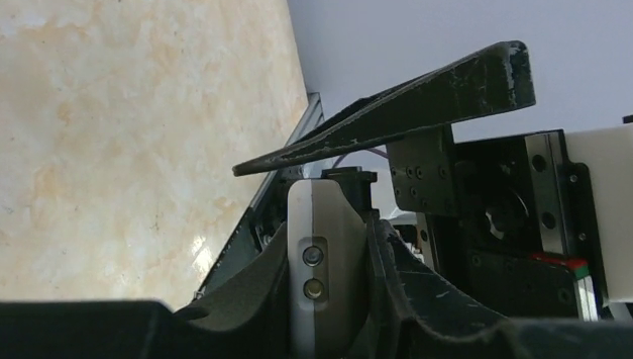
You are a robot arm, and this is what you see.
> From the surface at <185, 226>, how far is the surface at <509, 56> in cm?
35.1
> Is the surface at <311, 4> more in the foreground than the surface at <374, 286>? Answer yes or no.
no
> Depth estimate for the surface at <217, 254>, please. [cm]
47.1
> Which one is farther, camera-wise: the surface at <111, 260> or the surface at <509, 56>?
surface at <111, 260>
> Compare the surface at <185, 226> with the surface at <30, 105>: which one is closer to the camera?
surface at <30, 105>
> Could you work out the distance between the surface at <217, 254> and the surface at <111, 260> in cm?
15.3
